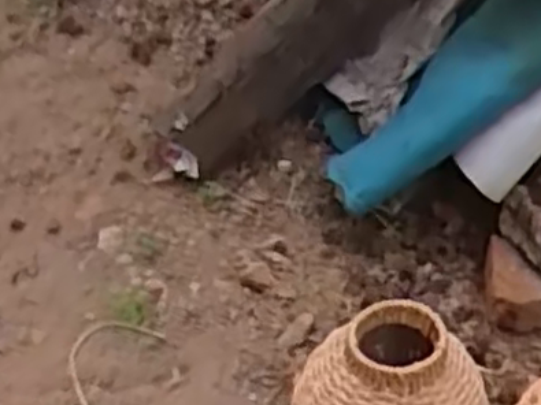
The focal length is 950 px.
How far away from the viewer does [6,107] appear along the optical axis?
5.277ft

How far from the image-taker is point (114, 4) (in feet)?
5.92

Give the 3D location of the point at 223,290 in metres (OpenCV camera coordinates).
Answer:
(-0.059, 0.113, 1.232)

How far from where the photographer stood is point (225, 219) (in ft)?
4.35

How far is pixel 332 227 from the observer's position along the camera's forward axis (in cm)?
133.0

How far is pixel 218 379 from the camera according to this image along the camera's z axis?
3.624 feet

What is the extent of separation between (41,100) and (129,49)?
187 millimetres

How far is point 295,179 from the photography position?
1381mm

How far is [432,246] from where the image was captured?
1279mm

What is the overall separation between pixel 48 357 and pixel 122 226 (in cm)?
23.3

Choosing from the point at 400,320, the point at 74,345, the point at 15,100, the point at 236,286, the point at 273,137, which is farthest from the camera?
the point at 15,100

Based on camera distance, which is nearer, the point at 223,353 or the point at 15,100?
the point at 223,353

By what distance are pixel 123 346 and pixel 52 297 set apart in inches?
5.23

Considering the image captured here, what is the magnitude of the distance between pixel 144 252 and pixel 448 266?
403mm

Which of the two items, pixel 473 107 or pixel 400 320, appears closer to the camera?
pixel 400 320

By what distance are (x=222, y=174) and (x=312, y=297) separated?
0.27 meters

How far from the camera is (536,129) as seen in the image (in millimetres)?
1169

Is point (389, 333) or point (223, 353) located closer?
point (389, 333)

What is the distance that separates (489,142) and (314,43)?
261mm

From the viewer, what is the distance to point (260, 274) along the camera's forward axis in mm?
1241

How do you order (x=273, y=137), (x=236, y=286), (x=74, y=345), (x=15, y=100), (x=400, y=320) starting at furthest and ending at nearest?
(x=15, y=100)
(x=273, y=137)
(x=236, y=286)
(x=74, y=345)
(x=400, y=320)

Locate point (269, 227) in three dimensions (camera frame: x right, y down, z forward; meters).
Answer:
(-0.001, 0.035, 1.323)

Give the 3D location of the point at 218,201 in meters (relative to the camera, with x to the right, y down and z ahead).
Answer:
(-0.072, -0.001, 1.340)
